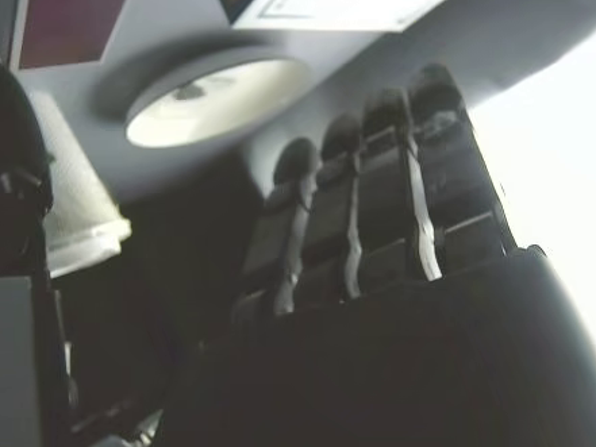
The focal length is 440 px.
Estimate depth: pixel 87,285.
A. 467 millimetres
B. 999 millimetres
B. 999 millimetres
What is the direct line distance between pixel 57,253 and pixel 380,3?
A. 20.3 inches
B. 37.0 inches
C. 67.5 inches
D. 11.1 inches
D. 11.1 inches
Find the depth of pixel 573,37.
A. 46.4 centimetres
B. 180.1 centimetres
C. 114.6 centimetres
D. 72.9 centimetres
A. 46.4 centimetres
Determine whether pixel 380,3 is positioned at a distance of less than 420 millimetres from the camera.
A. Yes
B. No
A. Yes
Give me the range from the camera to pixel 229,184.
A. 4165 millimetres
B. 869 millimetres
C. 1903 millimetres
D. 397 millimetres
B. 869 millimetres
